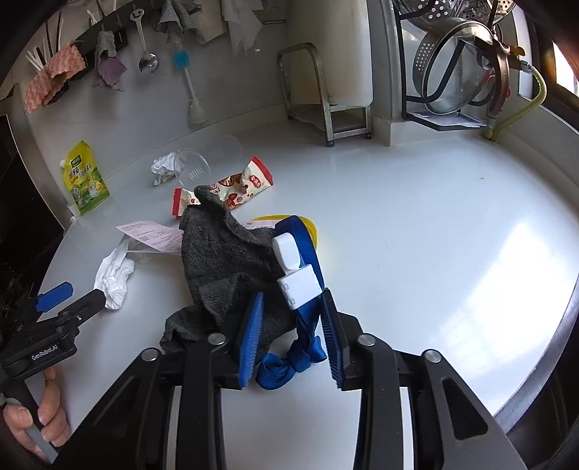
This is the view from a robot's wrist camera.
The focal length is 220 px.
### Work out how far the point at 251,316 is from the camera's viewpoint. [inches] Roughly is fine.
4

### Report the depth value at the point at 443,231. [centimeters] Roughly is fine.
17

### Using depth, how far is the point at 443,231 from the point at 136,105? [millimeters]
589

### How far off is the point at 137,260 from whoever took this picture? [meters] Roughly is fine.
0.22

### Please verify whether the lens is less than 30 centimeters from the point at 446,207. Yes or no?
yes

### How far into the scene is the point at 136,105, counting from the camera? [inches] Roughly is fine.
13

